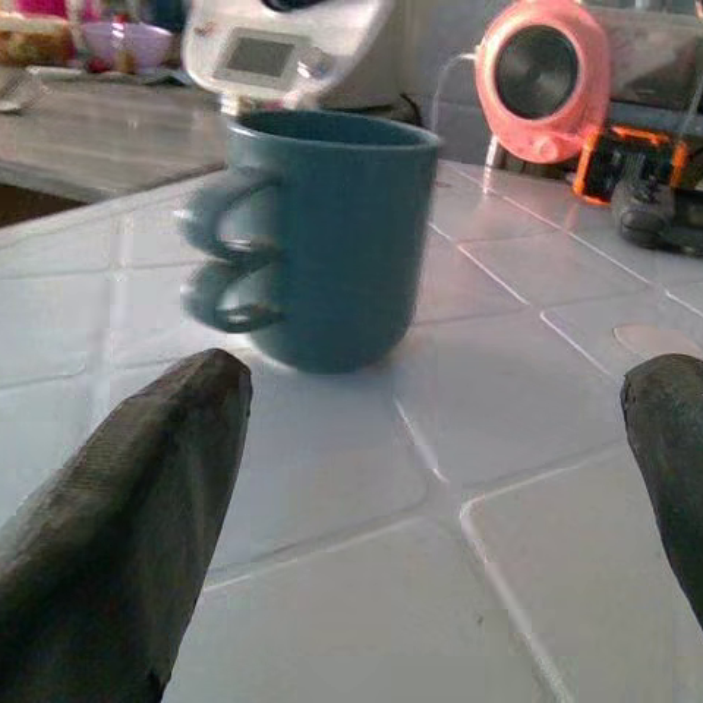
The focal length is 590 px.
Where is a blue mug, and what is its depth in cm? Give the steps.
Pixel: (321, 239)
Edge pixels: (179, 220), (423, 257)
Span in pixels = √((423 - 179)² + (257 - 220)²) = 247 px
Real span ≈ 8.4 cm
Depth = focal length × real span / span in pixels = 590 × 8.4 / 247 = 20.1 cm
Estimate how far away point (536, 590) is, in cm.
15.5
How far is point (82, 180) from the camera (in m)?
0.45
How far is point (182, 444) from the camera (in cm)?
7.1
